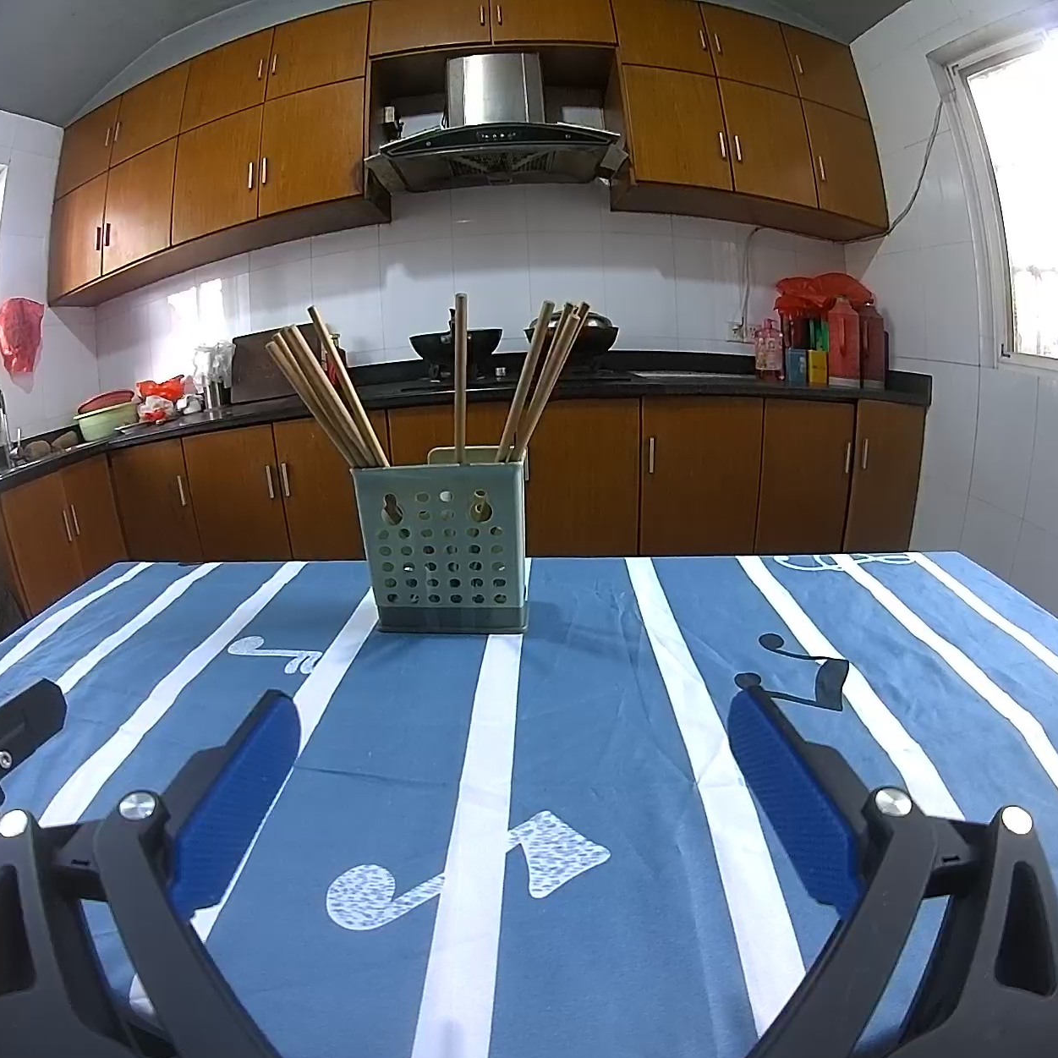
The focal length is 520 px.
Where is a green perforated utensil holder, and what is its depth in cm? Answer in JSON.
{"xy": [444, 529], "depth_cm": 39.4}
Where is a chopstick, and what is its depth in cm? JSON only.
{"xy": [364, 425], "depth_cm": 35.8}
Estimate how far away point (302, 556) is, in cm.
161.9
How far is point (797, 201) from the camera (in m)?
1.375
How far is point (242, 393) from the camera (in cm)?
188.3
